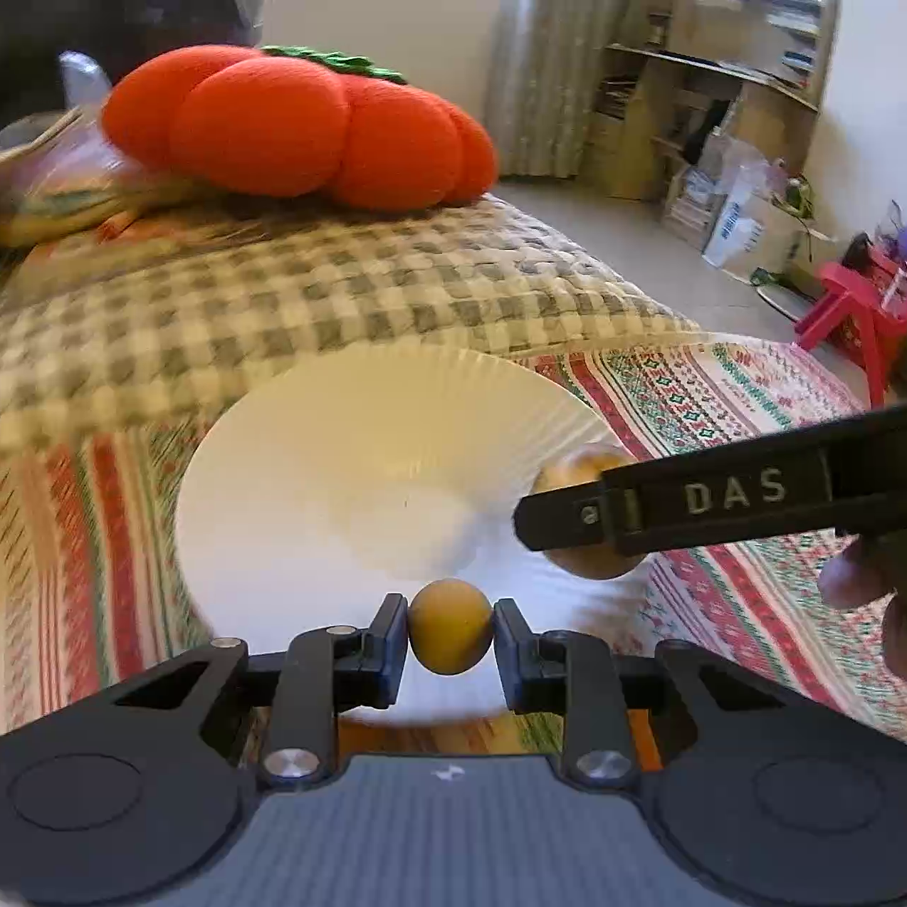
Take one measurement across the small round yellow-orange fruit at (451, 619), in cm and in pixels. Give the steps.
Physical size ≈ 2.7 cm
Edge pixels: (451, 579), (451, 675)
Size in pixels = 675 - 579 = 96 px
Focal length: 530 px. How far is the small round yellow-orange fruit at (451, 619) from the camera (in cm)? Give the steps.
Distance from the camera = focal length × physical size / size in pixels = 530 × 2.7 / 96 = 14.9 cm
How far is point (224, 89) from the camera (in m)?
0.264
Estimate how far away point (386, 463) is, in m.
0.280
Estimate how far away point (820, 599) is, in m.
0.261
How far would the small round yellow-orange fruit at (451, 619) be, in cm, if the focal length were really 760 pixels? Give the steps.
Distance from the camera = focal length × physical size / size in pixels = 760 × 2.7 / 96 = 21.4 cm
